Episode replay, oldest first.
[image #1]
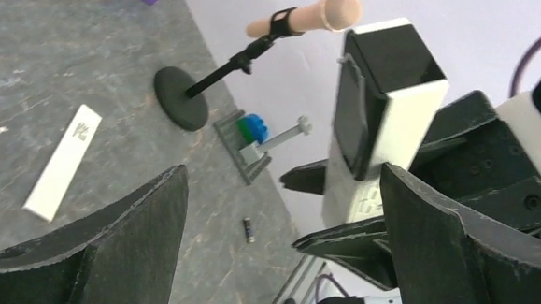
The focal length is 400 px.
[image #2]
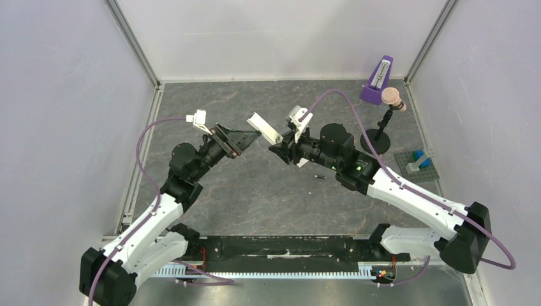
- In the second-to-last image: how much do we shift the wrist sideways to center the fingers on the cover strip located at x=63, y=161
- left by 23.7 cm
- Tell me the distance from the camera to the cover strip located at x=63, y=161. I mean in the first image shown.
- approx. 42.2 cm
